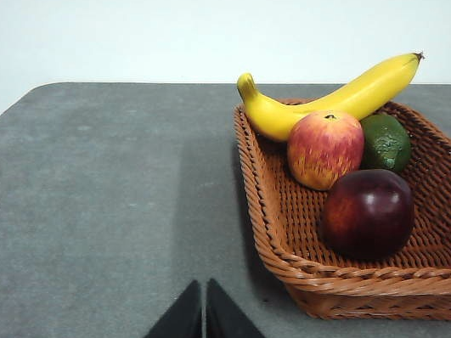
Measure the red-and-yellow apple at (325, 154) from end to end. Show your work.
True size ≈ 7.4 cm
Edge pixels: (325, 110), (325, 189)
Size in the image = 189 - 110 = 79 px
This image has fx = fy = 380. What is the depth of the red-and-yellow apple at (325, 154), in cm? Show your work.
Depth = focal length × true size / size in the image = 380 × 7.4 / 79 = 35.6 cm
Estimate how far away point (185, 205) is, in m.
0.371
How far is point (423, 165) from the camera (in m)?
0.363
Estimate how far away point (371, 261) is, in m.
0.288
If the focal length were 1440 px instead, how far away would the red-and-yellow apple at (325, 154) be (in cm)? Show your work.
Depth = focal length × true size / size in the image = 1440 × 7.4 / 79 = 134.9 cm
